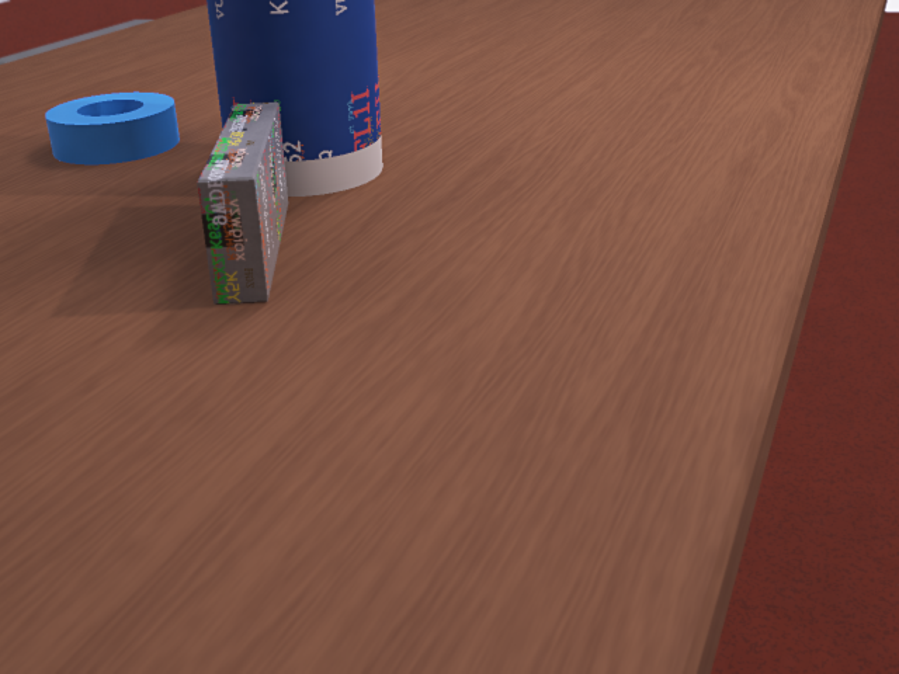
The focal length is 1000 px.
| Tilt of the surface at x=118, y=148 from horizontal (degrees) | 90 deg |
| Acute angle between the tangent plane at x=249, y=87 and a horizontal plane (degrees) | 90 deg |
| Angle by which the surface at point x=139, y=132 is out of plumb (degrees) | 0 deg |
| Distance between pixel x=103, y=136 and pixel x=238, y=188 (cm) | 18.6 centimeters |
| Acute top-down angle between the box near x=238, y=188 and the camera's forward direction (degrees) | 4 deg |
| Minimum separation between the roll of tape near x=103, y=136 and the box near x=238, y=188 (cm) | 9.6 centimeters |
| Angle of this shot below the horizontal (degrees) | 27 deg |
